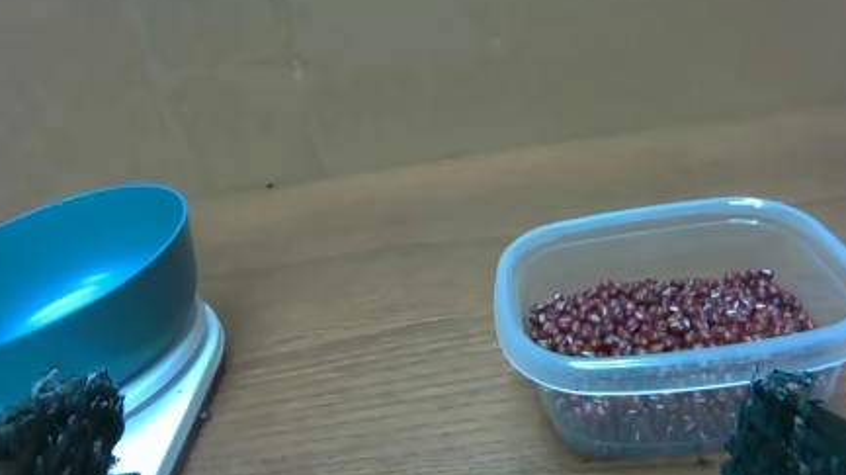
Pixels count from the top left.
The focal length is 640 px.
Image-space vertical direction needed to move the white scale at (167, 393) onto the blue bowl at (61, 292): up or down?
Up
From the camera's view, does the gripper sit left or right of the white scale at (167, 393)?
Right
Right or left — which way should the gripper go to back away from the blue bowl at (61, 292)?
Right
